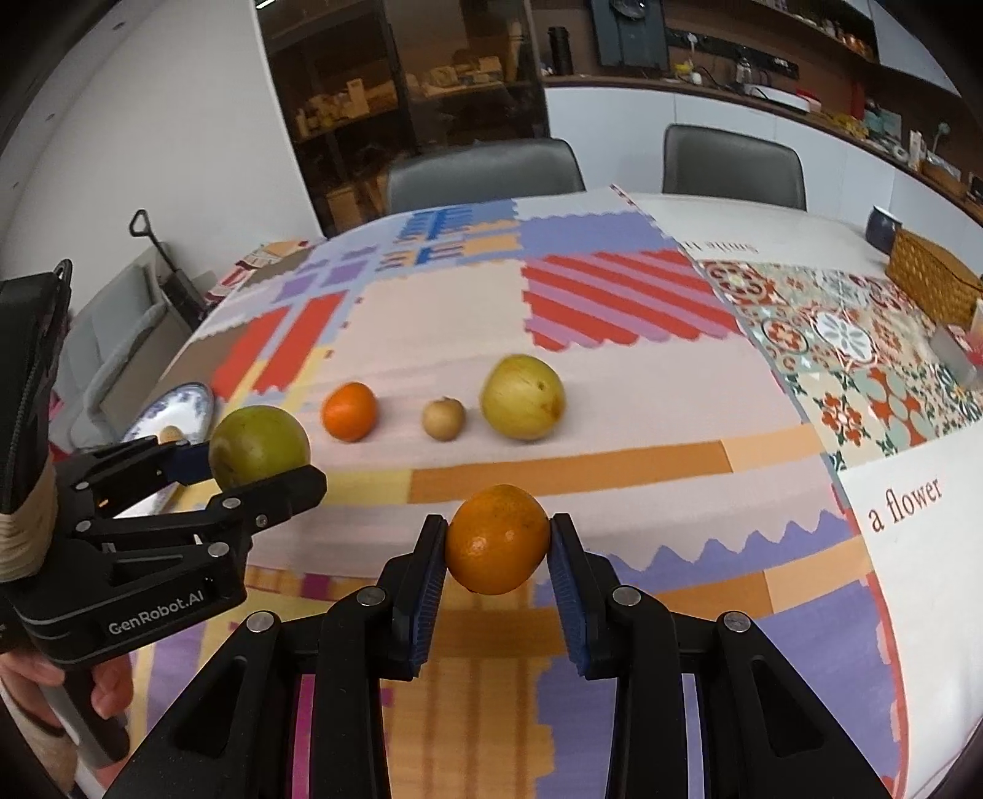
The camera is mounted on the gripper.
In comparison with the yellow-green fruit seen at (x=257, y=442), is the yellowish fruit seen at (x=442, y=420) positioned left or right in the photo?
Right.

Should the small orange seen at (x=496, y=542) go down or up in the frame in order to reach the yellowish fruit seen at (x=442, y=420)?
Up.

i need to know: does the yellowish fruit seen at (x=442, y=420) go farther from the camera or closer to the camera when it's moved to the small orange seen at (x=496, y=542)?
Closer.

quick one: does the yellow-green fruit seen at (x=257, y=442) move right or left to get to the small orange seen at (x=496, y=542)?
Right.

Is the yellowish fruit seen at (x=442, y=420) less than 4 cm wide from edge to edge? Reply YES or NO.
YES.

Judging by depth from the camera, is the yellow-green fruit seen at (x=257, y=442) farther or closer than the yellowish fruit seen at (x=442, y=420)?
Closer.

